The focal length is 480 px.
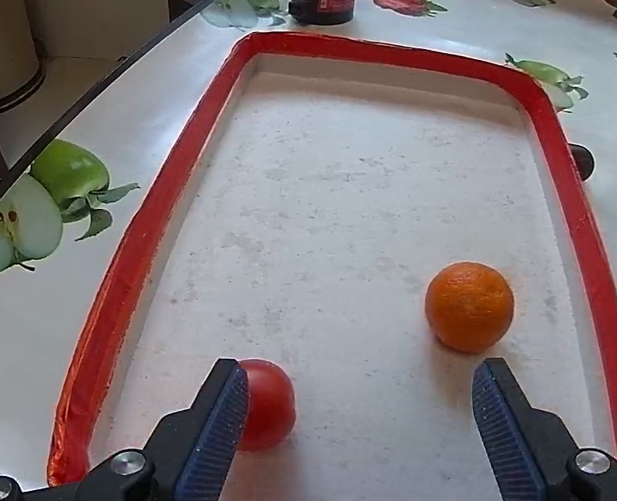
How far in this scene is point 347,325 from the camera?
0.198 meters

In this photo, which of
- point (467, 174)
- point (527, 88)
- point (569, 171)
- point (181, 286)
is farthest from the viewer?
point (527, 88)

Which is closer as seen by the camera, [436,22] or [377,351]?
[377,351]

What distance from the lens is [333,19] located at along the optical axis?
38.5 centimetres

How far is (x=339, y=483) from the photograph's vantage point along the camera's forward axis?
156 millimetres

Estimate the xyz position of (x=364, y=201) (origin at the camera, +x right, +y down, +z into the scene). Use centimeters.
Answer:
(2.9, -2.5, 24.4)

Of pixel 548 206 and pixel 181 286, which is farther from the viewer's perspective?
pixel 548 206

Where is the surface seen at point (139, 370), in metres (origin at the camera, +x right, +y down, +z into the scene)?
(-0.068, 0.048, 0.180)

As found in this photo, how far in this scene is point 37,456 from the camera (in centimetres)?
15.2

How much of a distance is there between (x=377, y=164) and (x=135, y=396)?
175 millimetres

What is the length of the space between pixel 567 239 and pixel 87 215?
0.252 meters

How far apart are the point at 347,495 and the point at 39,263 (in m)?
0.173

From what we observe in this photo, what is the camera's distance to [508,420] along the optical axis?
0.086 meters

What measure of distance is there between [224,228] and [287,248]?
33mm

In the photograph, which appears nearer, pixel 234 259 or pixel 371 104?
pixel 234 259

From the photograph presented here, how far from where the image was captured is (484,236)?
232mm

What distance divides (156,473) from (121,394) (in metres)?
0.109

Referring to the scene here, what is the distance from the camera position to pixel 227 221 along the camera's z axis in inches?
9.18

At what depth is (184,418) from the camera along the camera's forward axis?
0.305ft

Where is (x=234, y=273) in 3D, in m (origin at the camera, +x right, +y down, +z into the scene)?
(-0.033, 0.010, 0.213)

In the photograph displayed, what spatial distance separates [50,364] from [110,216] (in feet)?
0.278

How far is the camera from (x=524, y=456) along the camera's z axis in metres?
0.075

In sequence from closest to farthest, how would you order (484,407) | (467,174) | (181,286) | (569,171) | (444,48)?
(484,407) → (181,286) → (569,171) → (467,174) → (444,48)
